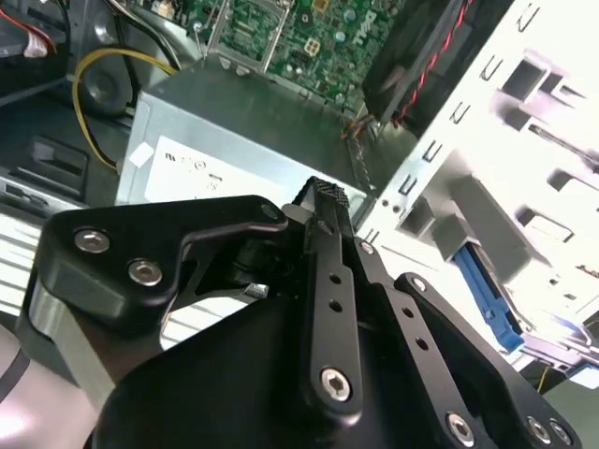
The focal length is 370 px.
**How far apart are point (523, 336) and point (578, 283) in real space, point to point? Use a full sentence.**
The distance separating point (523, 336) and point (578, 283) is roughly 24.4 cm.

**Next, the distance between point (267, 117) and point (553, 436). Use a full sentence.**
A straight line from point (267, 117) to point (553, 436) would be 21.4 cm long.

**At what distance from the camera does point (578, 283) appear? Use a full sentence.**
Point (578, 283) sits 44.9 cm from the camera.

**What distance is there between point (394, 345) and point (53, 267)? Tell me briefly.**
Straight-line distance, point (394, 345) to point (53, 267): 7.2 cm.

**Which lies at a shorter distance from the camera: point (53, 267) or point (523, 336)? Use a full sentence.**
Of point (53, 267) and point (523, 336), the lower depth value goes to point (53, 267).

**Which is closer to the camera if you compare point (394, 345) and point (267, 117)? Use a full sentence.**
Between point (394, 345) and point (267, 117), the one that comes first in depth is point (394, 345).

